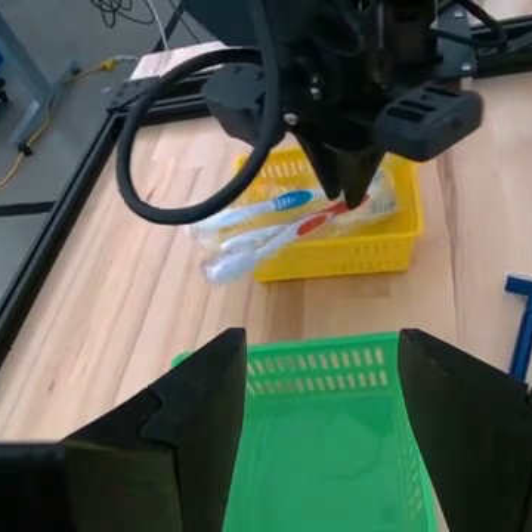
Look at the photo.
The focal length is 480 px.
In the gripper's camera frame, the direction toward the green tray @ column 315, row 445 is down.
